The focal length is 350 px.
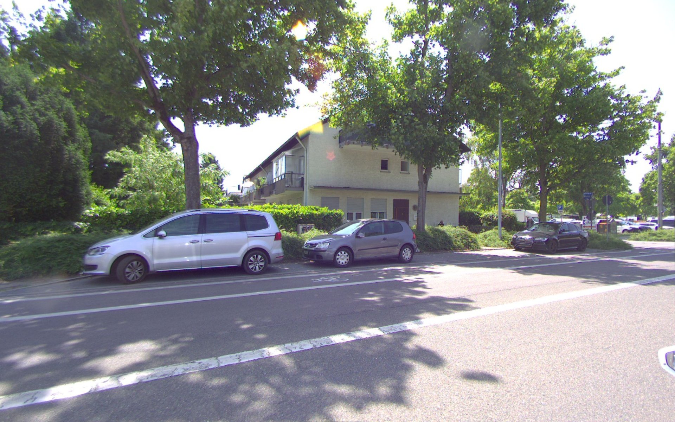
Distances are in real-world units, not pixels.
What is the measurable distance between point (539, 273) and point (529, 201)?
5832 centimetres

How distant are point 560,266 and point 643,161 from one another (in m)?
33.0

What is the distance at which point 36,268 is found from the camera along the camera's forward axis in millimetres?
8538

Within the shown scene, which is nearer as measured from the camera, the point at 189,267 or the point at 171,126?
the point at 189,267

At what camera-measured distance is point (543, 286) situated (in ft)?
23.6

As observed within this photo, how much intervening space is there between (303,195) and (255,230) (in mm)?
13307

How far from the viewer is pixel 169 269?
9313mm

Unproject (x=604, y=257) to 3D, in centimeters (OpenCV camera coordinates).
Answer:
(1002, 160, 1310)

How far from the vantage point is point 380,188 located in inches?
903

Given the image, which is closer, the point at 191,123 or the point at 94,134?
the point at 191,123

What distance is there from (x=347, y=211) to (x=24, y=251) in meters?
17.3

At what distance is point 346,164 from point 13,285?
18.1 metres

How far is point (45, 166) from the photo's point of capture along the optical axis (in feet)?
39.4

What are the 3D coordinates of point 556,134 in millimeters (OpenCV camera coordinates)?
(11366, -3965, 18194)

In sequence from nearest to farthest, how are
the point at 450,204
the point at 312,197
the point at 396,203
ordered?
the point at 312,197, the point at 396,203, the point at 450,204

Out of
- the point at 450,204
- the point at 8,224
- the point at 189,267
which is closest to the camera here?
the point at 189,267

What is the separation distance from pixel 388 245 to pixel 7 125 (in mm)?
12679

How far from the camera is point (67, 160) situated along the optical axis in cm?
1243

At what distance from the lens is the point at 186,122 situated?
11.5m

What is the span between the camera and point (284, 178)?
76.0 feet

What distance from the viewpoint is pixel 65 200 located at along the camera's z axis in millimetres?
13206

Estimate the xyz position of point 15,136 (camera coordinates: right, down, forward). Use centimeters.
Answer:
(-1050, -240, 1120)

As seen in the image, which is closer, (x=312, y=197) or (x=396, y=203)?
(x=312, y=197)
